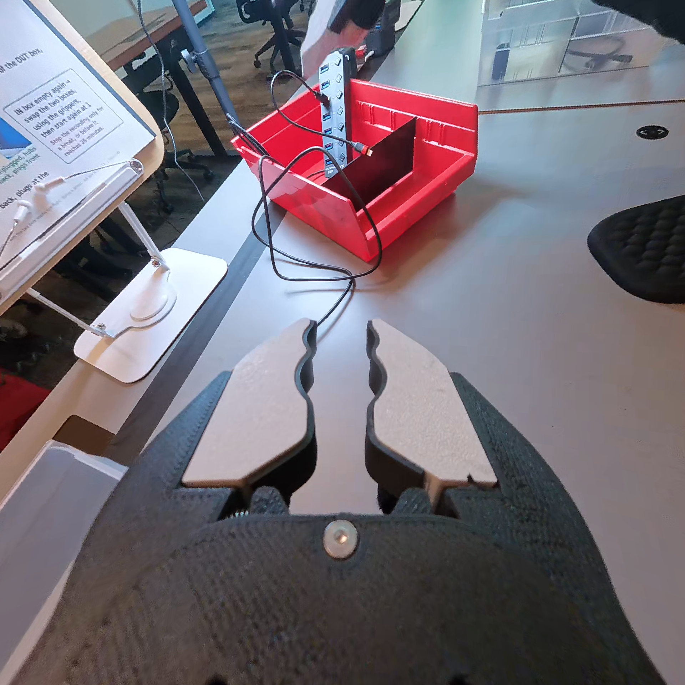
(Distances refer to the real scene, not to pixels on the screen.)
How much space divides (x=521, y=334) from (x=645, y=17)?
290 millimetres

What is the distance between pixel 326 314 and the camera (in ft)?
1.198

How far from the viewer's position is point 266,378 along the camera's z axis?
91mm

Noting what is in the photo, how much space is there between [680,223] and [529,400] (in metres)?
0.258

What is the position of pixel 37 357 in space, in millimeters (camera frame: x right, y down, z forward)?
(-1609, 78, 1519)

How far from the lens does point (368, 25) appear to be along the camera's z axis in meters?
0.258

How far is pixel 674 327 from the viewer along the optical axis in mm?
275

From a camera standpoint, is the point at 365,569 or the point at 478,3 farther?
the point at 478,3

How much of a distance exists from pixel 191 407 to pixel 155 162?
0.414 metres

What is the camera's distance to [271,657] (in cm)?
3.8

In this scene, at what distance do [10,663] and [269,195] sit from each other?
0.610m

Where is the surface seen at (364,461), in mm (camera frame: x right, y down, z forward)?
(21, 115, 276)

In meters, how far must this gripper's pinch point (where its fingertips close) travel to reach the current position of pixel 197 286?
0.382

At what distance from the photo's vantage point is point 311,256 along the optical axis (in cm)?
42.9

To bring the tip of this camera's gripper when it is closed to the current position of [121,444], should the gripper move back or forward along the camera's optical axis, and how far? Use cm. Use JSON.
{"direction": "forward", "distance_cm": 19.5}

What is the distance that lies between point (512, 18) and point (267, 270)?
1.886ft

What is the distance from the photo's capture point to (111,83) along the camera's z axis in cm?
32.2

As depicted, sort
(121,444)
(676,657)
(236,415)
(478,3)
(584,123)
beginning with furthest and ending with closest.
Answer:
1. (478,3)
2. (584,123)
3. (121,444)
4. (676,657)
5. (236,415)

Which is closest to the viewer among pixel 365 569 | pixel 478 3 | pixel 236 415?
pixel 365 569

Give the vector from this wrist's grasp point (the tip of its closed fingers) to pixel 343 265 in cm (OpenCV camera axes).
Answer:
(0.1, -9.9, 26.2)

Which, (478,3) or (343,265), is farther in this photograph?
(478,3)

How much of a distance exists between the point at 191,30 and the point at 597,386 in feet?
2.688

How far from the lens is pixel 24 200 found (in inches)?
10.80

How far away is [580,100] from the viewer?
0.474 meters

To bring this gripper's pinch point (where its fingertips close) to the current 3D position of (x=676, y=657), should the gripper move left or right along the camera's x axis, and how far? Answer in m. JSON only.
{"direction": "right", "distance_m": 0.210}

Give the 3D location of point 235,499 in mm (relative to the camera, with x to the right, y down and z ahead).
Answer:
(-23, 34, 62)

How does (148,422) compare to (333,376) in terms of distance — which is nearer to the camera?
(333,376)
